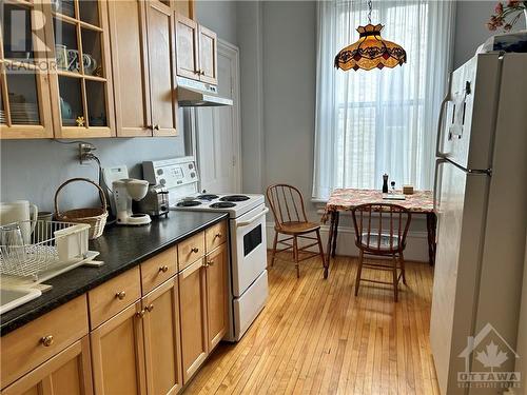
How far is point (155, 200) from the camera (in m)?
2.389
